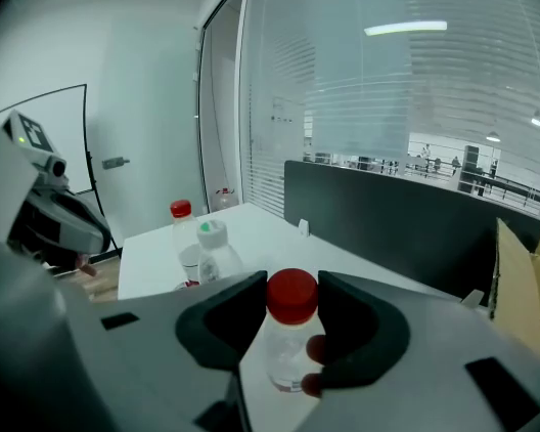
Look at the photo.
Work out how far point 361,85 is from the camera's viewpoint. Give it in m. 0.290
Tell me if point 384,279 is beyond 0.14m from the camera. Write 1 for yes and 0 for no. 1
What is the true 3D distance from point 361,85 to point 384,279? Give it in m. 0.536
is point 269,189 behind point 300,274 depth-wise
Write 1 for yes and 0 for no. 1
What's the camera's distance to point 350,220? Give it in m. 0.393
